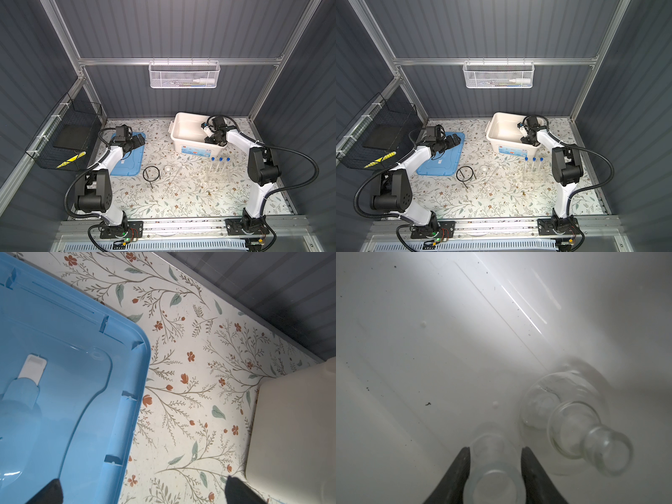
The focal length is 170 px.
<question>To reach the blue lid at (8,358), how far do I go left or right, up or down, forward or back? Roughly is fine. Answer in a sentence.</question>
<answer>The gripper-frame move from the fingertips to the blue lid at (8,358) is 0.14 metres to the left, 0.04 metres up and 0.11 metres forward.</answer>
